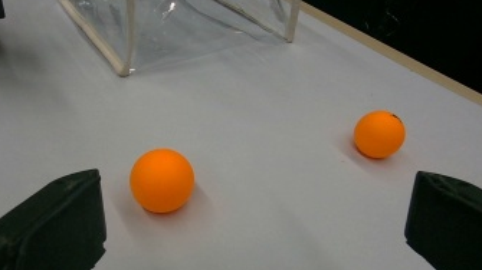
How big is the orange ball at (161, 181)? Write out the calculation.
Actual span ≈ 3.8 cm
Endpoints: (161, 148), (161, 211)
Apparent span = 211 − 148 = 63 px
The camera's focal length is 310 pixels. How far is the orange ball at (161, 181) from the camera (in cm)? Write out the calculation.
Distance = focal length × actual span / apparent span = 310 × 3.8 / 63 = 18.7 cm
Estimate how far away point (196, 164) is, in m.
0.24
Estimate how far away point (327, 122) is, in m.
0.30
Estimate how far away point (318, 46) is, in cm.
42.2
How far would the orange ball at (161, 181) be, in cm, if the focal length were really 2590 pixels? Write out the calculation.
Distance = focal length × actual span / apparent span = 2590 × 3.8 / 63 = 156.2 cm
